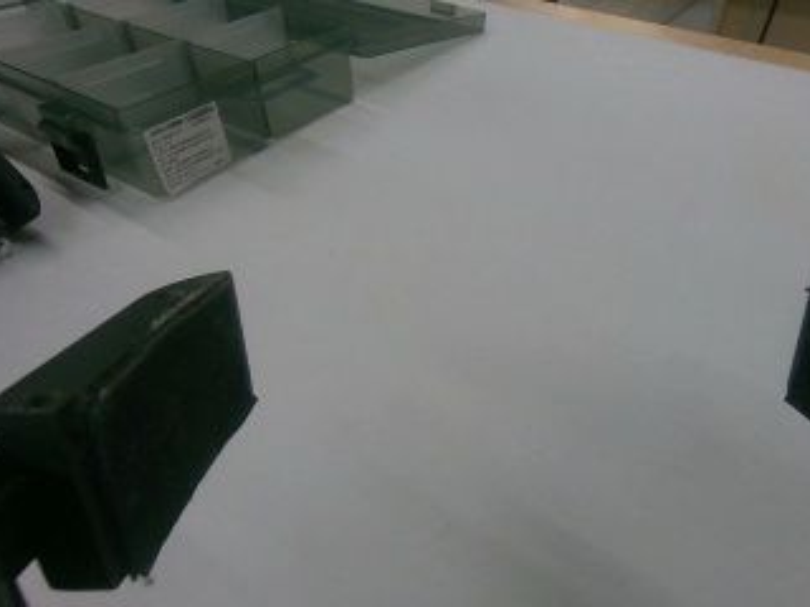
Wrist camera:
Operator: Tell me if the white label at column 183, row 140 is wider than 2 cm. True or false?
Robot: True.
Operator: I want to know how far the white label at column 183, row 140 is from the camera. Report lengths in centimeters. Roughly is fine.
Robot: 23 cm.
